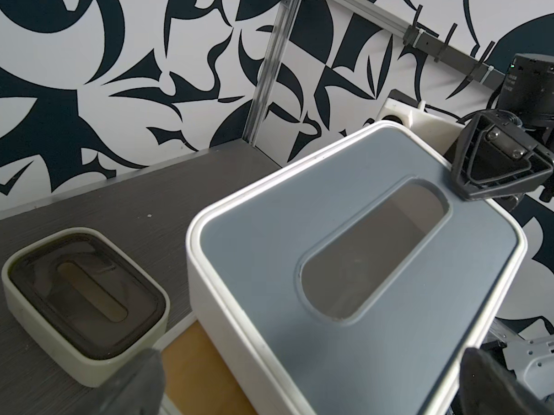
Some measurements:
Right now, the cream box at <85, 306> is 40.2 cm from the gripper tips.
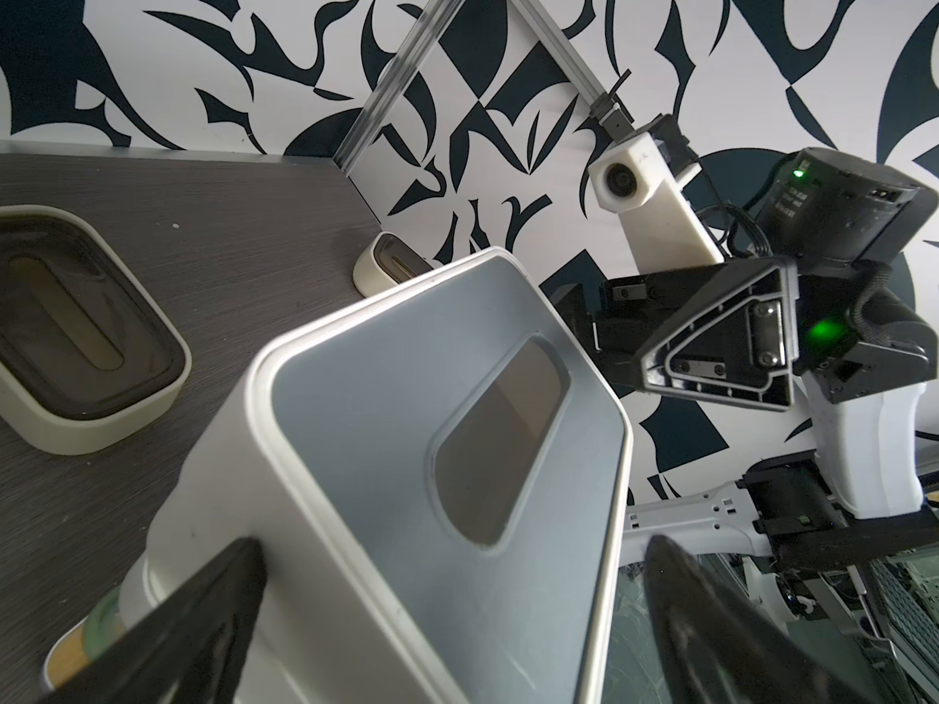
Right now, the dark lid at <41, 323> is 39.6 cm from the gripper tips.
